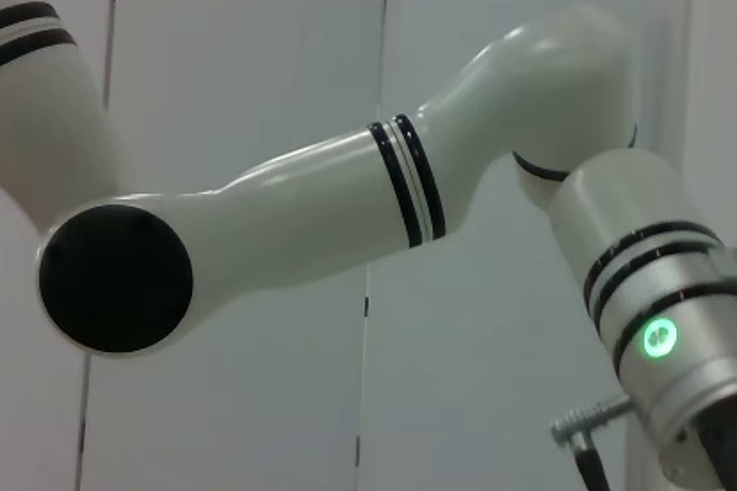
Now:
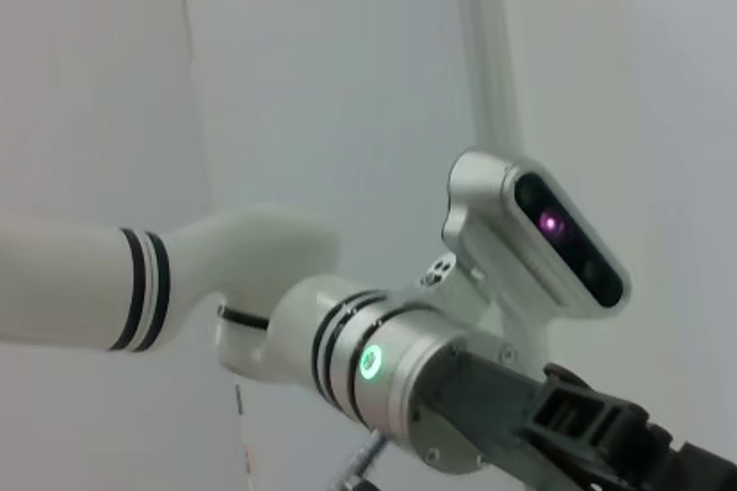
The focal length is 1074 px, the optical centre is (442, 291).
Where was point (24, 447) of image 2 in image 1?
[152, 455]
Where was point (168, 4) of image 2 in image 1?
[362, 64]
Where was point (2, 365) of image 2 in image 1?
[148, 374]
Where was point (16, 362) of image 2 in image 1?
[161, 373]
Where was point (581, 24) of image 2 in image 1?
out of view
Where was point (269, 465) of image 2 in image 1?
out of view
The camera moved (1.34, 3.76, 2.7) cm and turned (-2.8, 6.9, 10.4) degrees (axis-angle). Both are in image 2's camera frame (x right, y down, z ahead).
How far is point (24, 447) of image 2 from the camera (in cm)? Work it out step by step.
Match in image 1: (152, 455)
Lens distortion: small
Without the rotation = (152, 455) rotated by (2.8, -6.9, -10.4) degrees = (43, 470)
Disparity in y = 470 − 447 = 23 px
Pixels from centre = 470 − 291 = 179 px
Depth = (focal length × move down − pixels from centre × move ahead) / disparity = (1074 × 3.76 − 179 × 2.7) / 23 = (4038.24 − 483.3) / 23 = 3554.94 / 23 = 154.6 cm
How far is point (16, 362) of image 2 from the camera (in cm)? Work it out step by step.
Match in image 1: (161, 373)
Lens distortion: small
Without the rotation = (161, 373) rotated by (2.8, -6.9, -10.4) degrees = (35, 386)
Disparity in y = 386 − 362 = 24 px
Pixels from centre = 386 − 291 = 95 px
Depth = (focal length × move down − pixels from centre × move ahead) / disparity = (1074 × 3.76 − 95 × 2.7) / 24 = (4038.24 − 256.5) / 24 = 3781.74 / 24 = 157.6 cm
